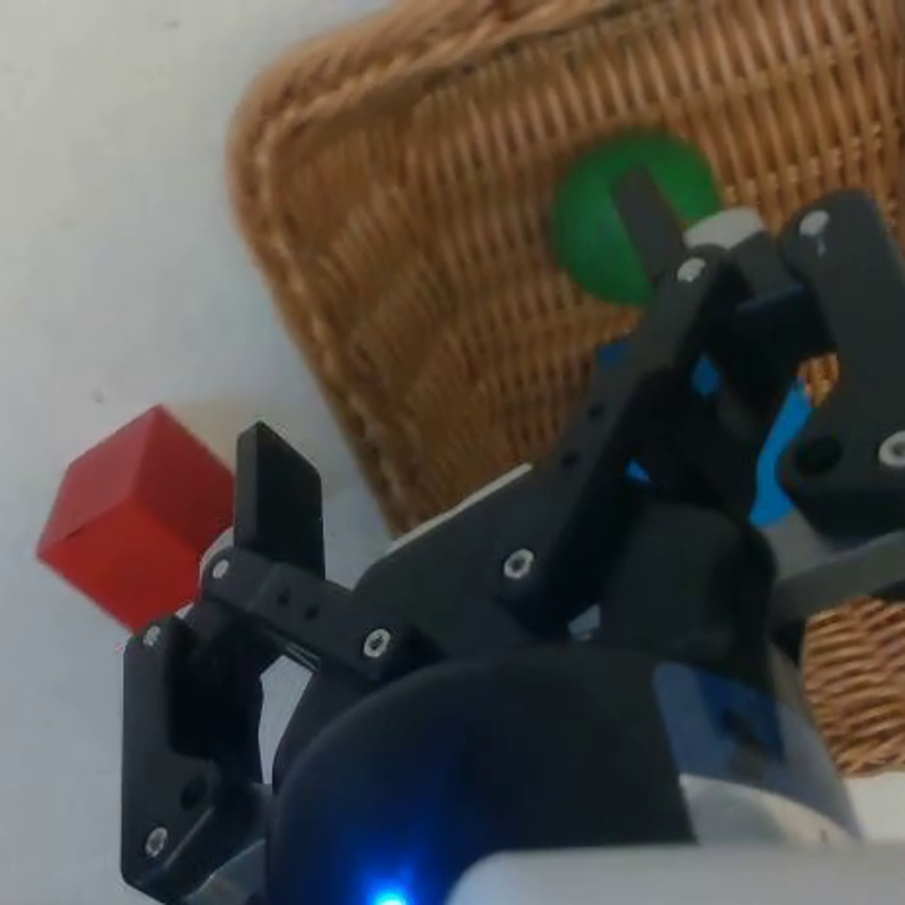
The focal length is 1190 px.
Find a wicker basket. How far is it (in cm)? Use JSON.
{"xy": [396, 236], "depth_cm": 34.1}
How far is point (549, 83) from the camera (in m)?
0.314
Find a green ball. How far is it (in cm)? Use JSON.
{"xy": [582, 216], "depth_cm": 32.0}
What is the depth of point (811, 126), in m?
0.315
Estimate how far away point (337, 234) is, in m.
0.324
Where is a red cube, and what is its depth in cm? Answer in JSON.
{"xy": [130, 514], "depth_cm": 38.8}
